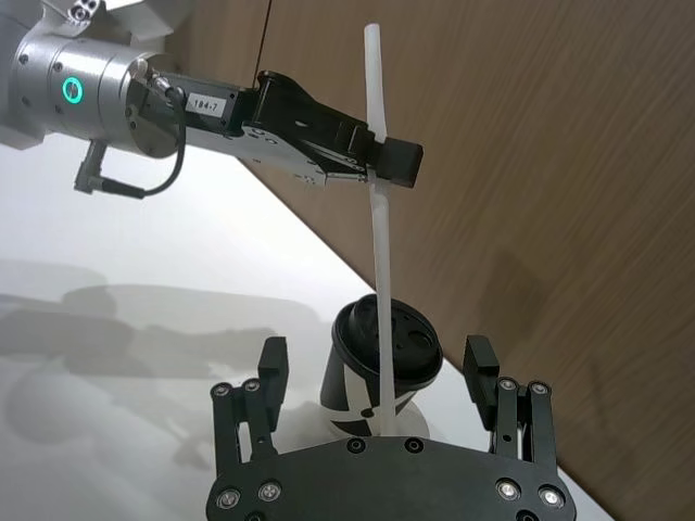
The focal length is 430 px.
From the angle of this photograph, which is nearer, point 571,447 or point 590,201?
point 590,201

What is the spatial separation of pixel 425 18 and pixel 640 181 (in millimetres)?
265

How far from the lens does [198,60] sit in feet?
2.667

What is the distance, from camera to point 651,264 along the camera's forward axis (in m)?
0.330

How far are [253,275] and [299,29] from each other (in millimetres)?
348

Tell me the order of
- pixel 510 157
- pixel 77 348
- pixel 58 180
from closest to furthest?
pixel 77 348 → pixel 510 157 → pixel 58 180

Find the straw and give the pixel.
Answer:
(376, 216)

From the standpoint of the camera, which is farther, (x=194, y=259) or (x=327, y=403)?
(x=194, y=259)

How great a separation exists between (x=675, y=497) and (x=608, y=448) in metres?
0.053

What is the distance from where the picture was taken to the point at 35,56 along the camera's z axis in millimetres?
246

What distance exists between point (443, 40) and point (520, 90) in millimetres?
102

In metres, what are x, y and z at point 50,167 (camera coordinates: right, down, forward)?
(-0.381, -0.119, 0.538)

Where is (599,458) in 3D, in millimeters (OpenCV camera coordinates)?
(229, 181, 386)

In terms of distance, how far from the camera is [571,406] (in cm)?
39.7

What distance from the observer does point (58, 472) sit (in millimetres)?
279

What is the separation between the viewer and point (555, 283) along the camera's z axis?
15.27 inches

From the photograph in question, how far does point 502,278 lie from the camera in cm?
42.6

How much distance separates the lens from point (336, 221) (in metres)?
0.593

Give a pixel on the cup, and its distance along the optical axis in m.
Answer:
(414, 348), 0.321 m
